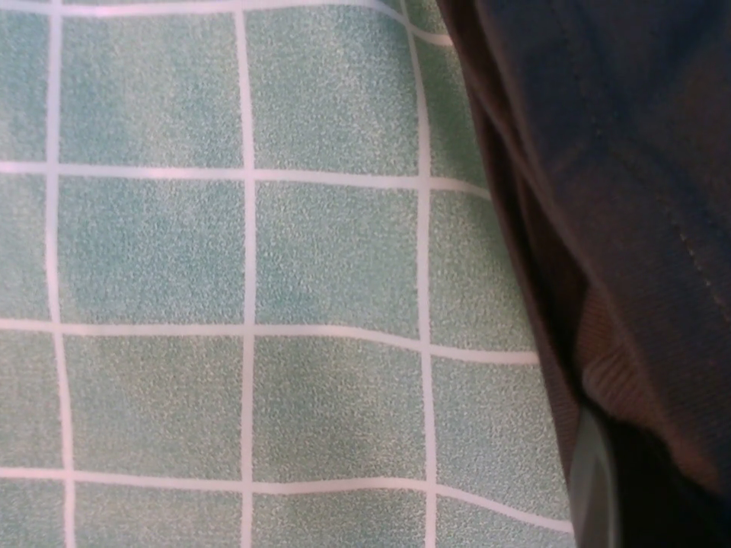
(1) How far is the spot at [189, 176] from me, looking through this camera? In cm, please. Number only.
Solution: 17.4
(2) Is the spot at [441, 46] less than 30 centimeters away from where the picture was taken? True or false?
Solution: True.
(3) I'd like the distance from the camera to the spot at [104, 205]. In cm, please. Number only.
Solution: 17.6
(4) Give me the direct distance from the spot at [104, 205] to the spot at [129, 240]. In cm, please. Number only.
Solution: 1.1
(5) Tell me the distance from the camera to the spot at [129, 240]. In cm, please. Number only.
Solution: 17.7
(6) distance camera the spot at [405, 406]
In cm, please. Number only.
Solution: 17.5
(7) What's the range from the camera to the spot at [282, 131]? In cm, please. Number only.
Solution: 17.2
